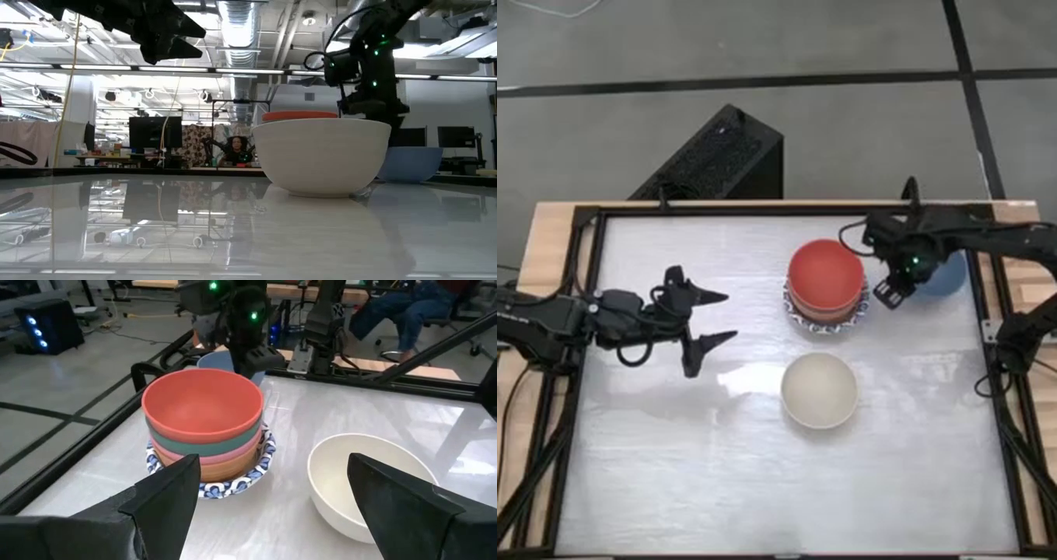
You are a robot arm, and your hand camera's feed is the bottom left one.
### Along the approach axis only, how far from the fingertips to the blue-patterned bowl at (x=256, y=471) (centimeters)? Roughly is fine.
Approximately 20 centimeters.

